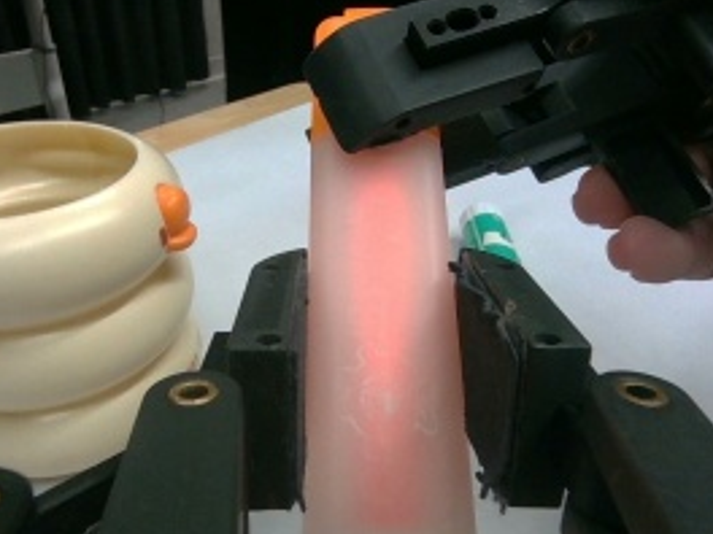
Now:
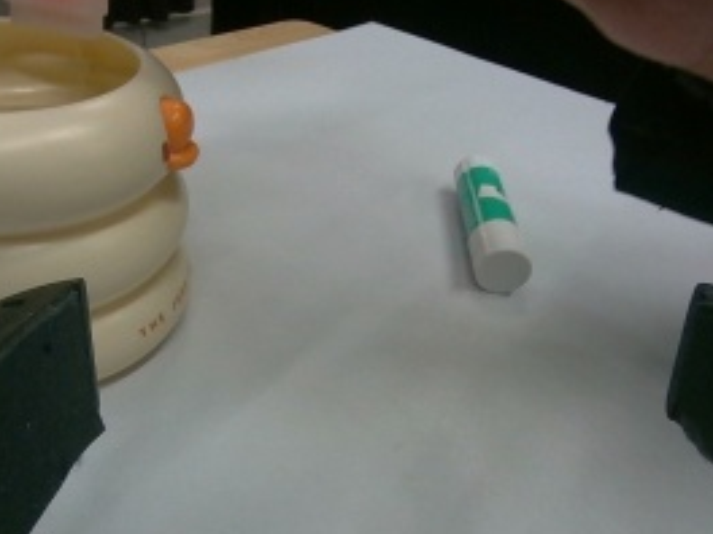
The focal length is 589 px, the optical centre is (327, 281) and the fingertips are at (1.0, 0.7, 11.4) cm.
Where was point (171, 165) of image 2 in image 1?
[170, 248]
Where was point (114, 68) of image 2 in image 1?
[117, 159]
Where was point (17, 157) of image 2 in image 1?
[22, 257]
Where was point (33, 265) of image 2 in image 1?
[45, 353]
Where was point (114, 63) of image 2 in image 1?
[117, 154]
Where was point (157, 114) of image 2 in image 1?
[154, 202]
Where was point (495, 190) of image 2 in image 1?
[500, 236]
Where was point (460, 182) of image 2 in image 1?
[466, 230]
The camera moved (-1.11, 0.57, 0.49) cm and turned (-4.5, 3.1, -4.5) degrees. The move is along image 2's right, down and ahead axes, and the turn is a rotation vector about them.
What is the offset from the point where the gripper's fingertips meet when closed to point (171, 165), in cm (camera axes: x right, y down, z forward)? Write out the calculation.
Match in image 1: (170, 248)
Lens distortion: small
Without the rotation = (170, 248) rotated by (4.5, -3.1, 4.5) degrees = (139, 187)
Parallax in x = 139 - 171 = -32 px
Pixels from centre = 139 - 327 = -188 px
Depth = (focal length × move right - pixels from centre × move ahead) / parallax = (589 × (-1.11) - (-188) × 0.49) / (-32) = (-653.79 - (-92.12)) / (-32) = -561.67 / (-32) = 17.6 cm
Right of the camera = (x - centre x) × depth / focal length = (171 - 327) × 17.6 / 589 = -4.7 cm
Down from the camera = (y - centre y) × depth / focal length = (165 - 281) × 17.6 / 589 = -3.5 cm
From the fingertips = (right, down, depth) - fingertips = (-4.7, -3.5, 17.6) - (1.0, 0.7, 11.4) = (-5.7, -4.2, 6.2) cm
Would closing now pinch that exact spot? no
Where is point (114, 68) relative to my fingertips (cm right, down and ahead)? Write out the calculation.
Match in image 1: (117, 159)
Lens distortion: small
Without the rotation = (117, 159) rotated by (4.5, -3.1, 4.5) degrees = (88, 89)
Parallax in x = 88 - 114 = -26 px
Pixels from centre = 88 - 327 = -239 px
Depth = (focal length × move right - pixels from centre × move ahead) / parallax = (589 × (-1.11) - (-239) × 0.49) / (-26) = (-653.79 - (-117.11)) / (-26) = -536.68 / (-26) = 20.6 cm
Right of the camera = (x - centre x) × depth / focal length = (114 - 327) × 20.6 / 589 = -7.4 cm
Down from the camera = (y - centre y) × depth / focal length = (68 - 281) × 20.6 / 589 = -7.4 cm
From the fingertips = (right, down, depth) - fingertips = (-7.4, -7.4, 20.6) - (1.0, 0.7, 11.4) = (-8.4, -8.1, 9.2) cm
Would closing now pinch that exact spot? no
